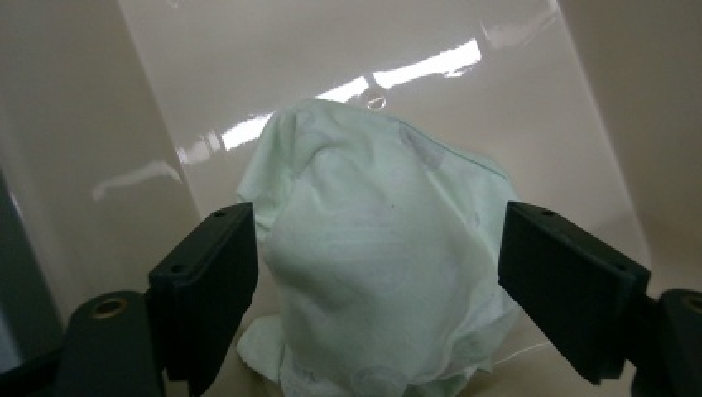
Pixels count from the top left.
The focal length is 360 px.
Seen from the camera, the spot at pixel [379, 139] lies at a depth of 107 mm.
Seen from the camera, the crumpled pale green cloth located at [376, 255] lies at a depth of 91 mm.
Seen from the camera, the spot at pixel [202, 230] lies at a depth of 82 mm.
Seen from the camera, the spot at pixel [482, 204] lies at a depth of 122 mm.
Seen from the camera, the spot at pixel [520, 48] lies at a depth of 151 mm.
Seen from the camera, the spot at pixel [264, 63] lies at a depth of 151 mm.
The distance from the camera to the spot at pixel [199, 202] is 152 mm.
